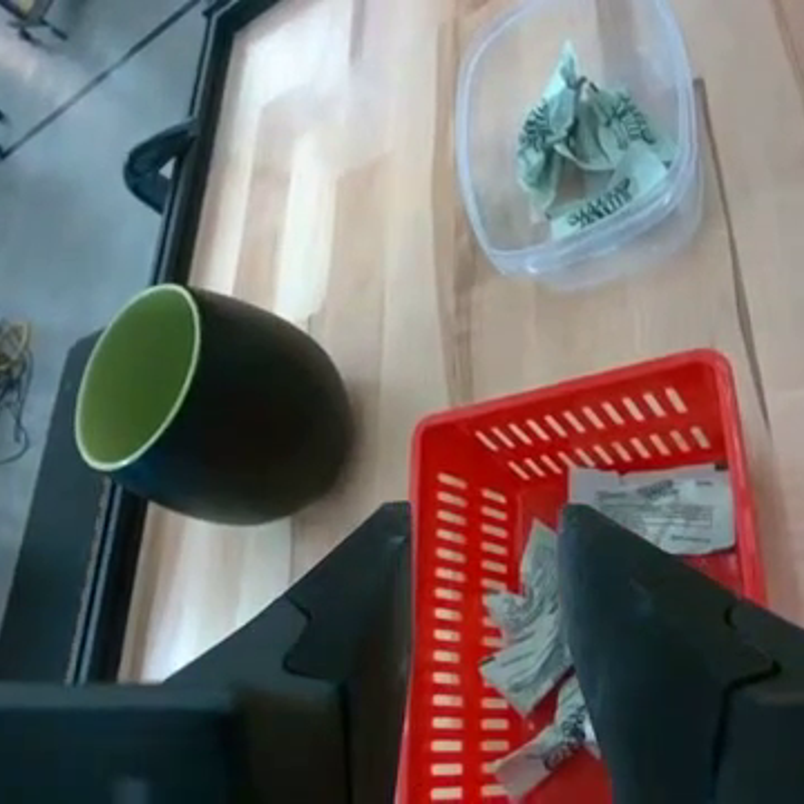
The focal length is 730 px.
Left or right of the gripper: the dark green cup located at 211,407?

left

how far do I still have to push forward to be even with the red basket located at 450,479

14.8 cm

